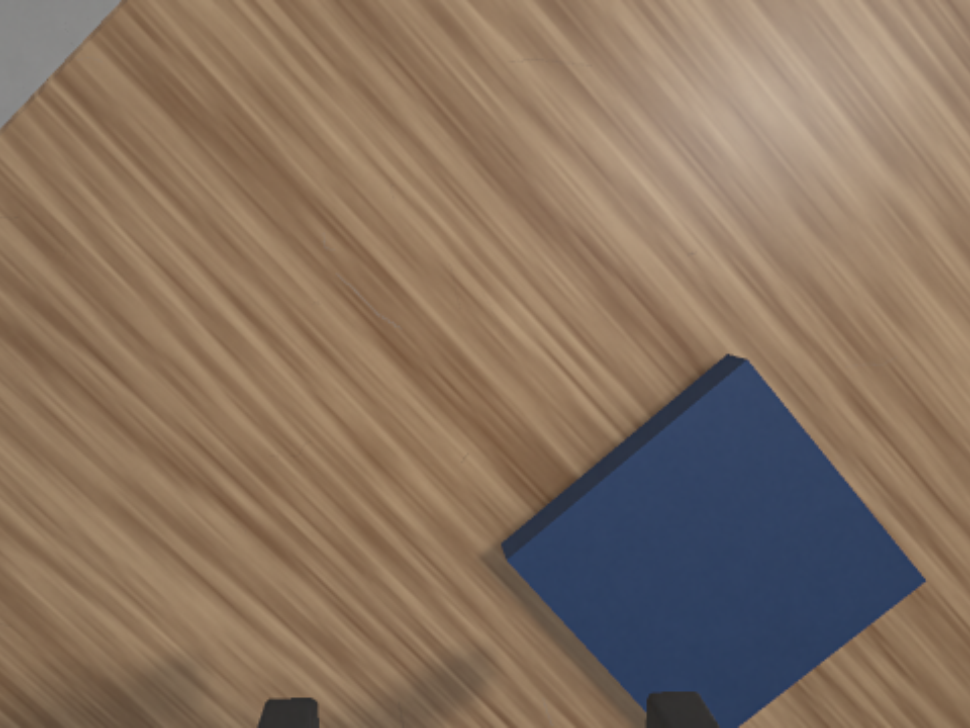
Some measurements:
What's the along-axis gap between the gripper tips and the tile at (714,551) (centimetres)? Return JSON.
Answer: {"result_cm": 4}
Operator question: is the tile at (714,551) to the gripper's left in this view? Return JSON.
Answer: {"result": false}
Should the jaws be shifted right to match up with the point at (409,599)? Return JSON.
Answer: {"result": false}
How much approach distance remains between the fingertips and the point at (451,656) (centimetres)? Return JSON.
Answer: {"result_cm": 4}
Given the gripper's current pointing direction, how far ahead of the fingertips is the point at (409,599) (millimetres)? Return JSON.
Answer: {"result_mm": 44}
